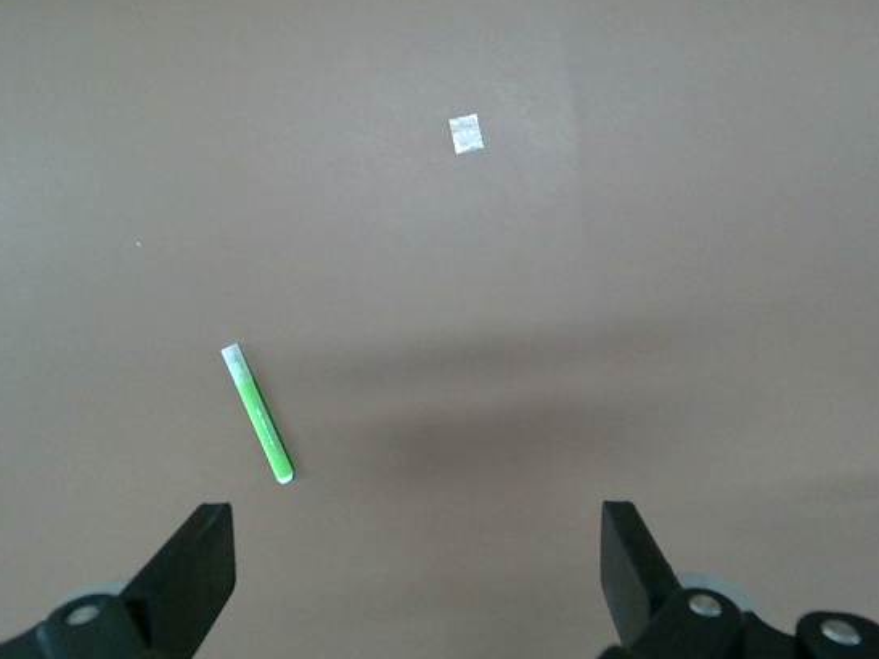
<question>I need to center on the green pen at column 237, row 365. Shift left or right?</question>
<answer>Left, as far as I can tell.</answer>
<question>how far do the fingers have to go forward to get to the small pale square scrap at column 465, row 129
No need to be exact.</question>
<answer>Estimated 0.37m.</answer>
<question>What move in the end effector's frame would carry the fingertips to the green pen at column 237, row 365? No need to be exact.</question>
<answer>Using the gripper's own axes, the move from the fingertips to the green pen at column 237, row 365 is 0.19m to the left, 0.05m down and 0.38m forward.</answer>
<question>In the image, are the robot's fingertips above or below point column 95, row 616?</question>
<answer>The robot's fingertips appear above point column 95, row 616 in the image.</answer>
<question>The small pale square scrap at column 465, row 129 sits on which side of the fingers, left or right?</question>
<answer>Pretty sure it's right.</answer>
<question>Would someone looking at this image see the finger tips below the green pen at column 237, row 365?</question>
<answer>Yes.</answer>
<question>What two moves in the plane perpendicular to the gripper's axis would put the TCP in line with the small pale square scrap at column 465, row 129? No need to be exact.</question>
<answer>The gripper should go 0.02m to the right and 0.16m up.</answer>
